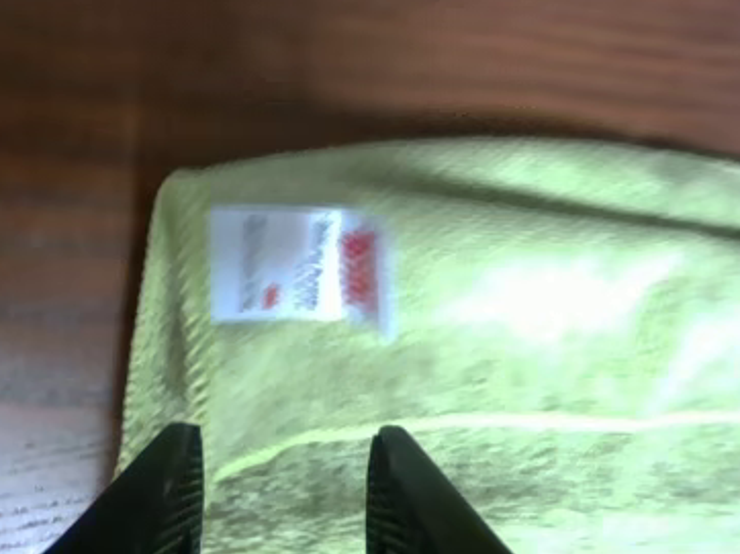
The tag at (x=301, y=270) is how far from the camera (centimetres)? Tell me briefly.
Relative to the camera, the tag at (x=301, y=270) sits at a depth of 14.8 cm.

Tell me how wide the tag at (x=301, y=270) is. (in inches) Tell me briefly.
Measured across, the tag at (x=301, y=270) comes to 1.0 in.

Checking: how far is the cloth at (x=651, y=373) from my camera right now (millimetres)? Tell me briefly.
The camera sees the cloth at (x=651, y=373) at a depth of 196 mm.

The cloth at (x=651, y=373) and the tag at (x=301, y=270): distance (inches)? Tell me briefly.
The Euclidean distance from the cloth at (x=651, y=373) to the tag at (x=301, y=270) measures 4.8 in.

